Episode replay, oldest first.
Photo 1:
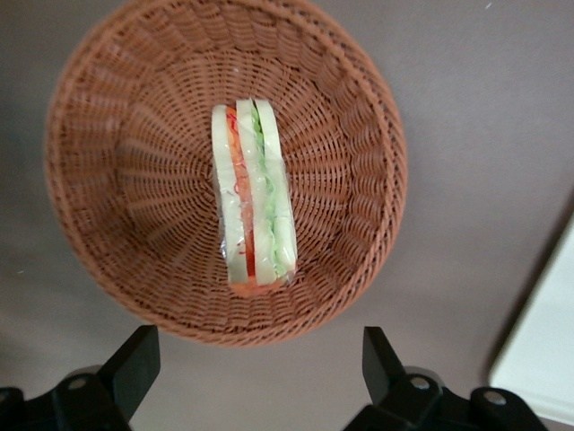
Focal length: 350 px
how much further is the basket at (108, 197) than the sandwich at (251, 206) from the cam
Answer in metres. 0.072 meters.
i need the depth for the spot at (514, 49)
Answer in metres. 0.282 meters.
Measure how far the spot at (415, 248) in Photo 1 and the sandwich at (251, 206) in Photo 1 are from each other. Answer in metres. 0.175 meters.
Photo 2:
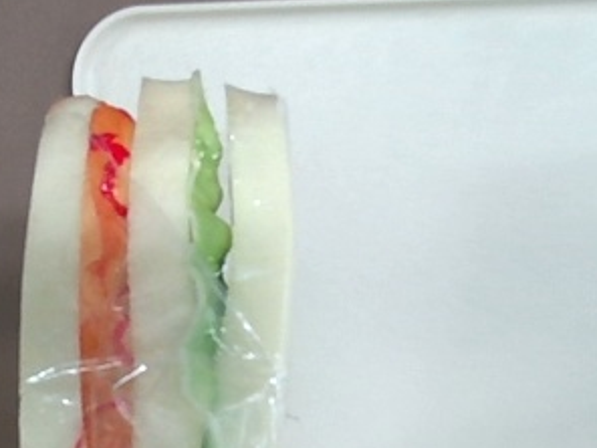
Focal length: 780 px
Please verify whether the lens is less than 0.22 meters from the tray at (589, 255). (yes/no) No.
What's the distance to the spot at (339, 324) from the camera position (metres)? 0.385 meters.
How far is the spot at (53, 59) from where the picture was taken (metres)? 0.356 meters.
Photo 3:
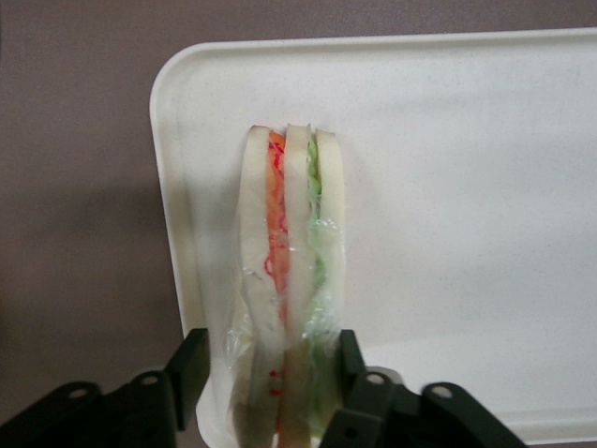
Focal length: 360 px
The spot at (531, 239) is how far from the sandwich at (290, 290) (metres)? 0.165 meters.
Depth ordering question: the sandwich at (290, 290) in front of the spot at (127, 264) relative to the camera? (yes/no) Yes.
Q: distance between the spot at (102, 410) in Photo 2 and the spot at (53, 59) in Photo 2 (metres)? 0.277 meters.
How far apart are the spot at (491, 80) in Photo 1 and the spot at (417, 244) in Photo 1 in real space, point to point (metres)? 0.154 meters.
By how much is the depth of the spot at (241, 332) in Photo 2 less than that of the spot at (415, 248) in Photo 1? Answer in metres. 0.214 meters.
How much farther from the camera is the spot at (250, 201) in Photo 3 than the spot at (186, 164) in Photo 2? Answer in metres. 0.026 meters.
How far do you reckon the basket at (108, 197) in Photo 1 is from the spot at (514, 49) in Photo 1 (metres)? 0.372 meters.
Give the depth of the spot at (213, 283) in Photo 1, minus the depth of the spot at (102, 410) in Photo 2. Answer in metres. 0.227 meters.
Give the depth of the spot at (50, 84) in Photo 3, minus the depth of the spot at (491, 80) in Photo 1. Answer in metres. -0.098 meters.
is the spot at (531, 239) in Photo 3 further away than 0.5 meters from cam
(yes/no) No.
